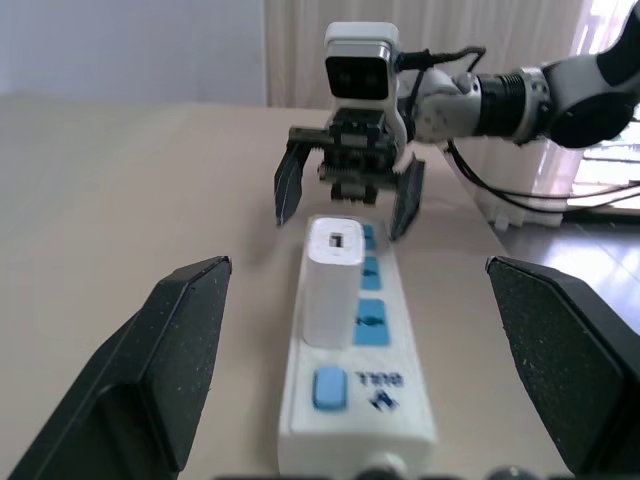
**Question:** Find the distance between the strip at <360, 401> and the camera. In inches, please. Answer in JSON.
**Answer:** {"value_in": 6.2}

**Question:** Determine whether point <474, 244> or point <551, 404> is closer to the camera. Answer in JSON.
**Answer:** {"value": "point <551, 404>"}

**Question:** Which is nearest the camera out of point <388, 245> and point <371, 443>? Answer in JSON.
**Answer:** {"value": "point <371, 443>"}

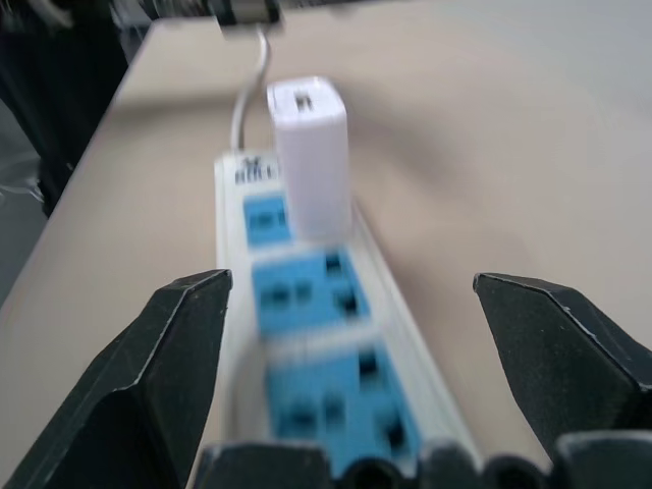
**Question:** Find the distance between the charger at <308, 164> and the camera. In inches, please. Answer in JSON.
**Answer:** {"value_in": 5.3}

**Question:** Determine whether point <132, 335> or point <302, 378> is closer to the camera. Answer in JSON.
**Answer:** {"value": "point <132, 335>"}

**Question:** Which is nearest the camera out of point <115, 123> and point <372, 305>? Answer in JSON.
**Answer:** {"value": "point <372, 305>"}

